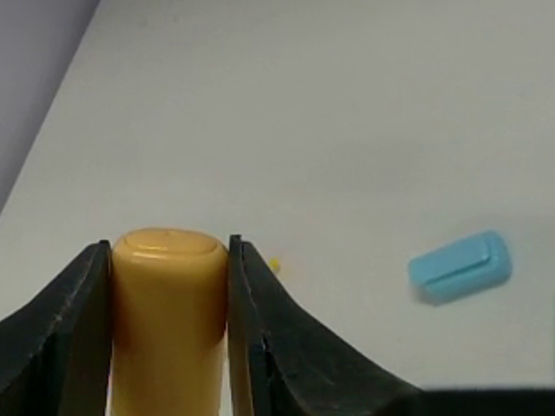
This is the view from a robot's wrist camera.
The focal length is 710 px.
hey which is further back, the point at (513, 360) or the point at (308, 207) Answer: point at (308, 207)
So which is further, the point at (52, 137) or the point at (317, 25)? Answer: point at (52, 137)
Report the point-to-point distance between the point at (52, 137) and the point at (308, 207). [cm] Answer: 38.9
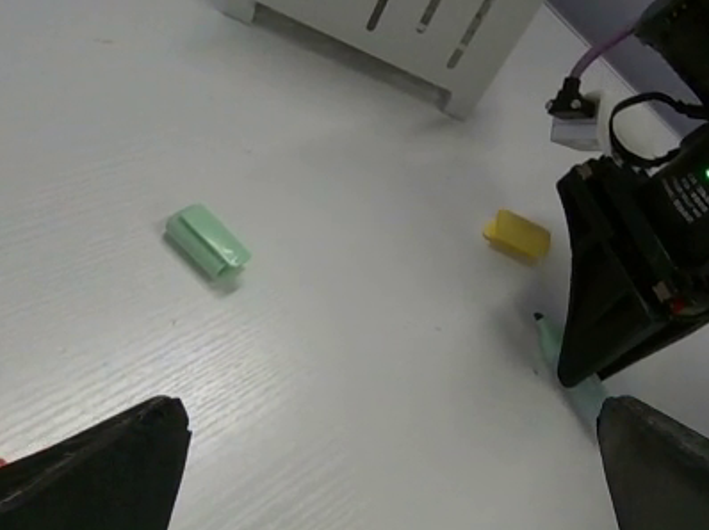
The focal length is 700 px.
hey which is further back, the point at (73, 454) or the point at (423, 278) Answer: point at (423, 278)
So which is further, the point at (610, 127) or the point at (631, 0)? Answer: point at (631, 0)
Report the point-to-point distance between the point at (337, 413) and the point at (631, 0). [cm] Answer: 59.8
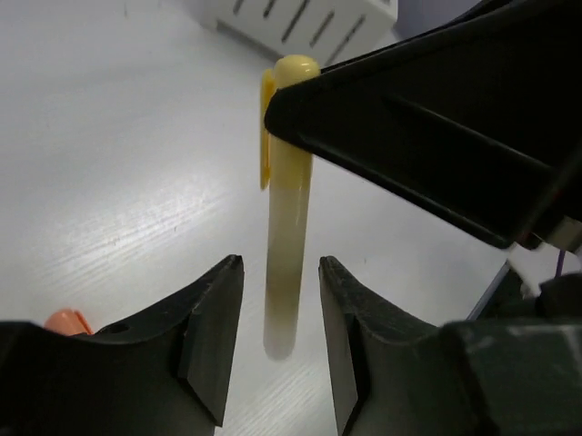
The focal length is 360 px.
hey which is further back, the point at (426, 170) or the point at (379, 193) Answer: point at (379, 193)
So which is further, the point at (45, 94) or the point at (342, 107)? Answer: point at (45, 94)
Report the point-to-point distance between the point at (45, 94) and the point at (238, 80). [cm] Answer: 19.0
